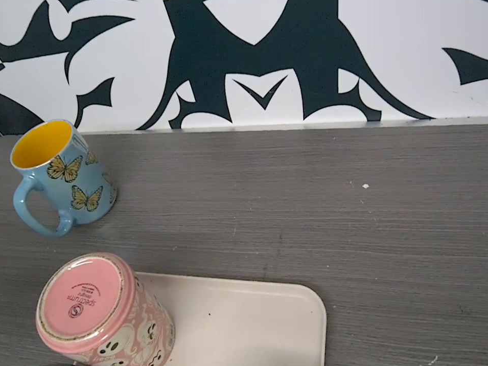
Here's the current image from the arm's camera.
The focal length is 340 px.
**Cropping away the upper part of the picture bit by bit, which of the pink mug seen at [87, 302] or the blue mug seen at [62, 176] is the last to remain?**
The pink mug.

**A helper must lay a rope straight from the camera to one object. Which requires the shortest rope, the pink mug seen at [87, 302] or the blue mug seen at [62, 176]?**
The pink mug.

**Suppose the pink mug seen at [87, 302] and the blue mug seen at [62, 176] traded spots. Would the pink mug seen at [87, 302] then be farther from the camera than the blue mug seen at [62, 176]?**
Yes.

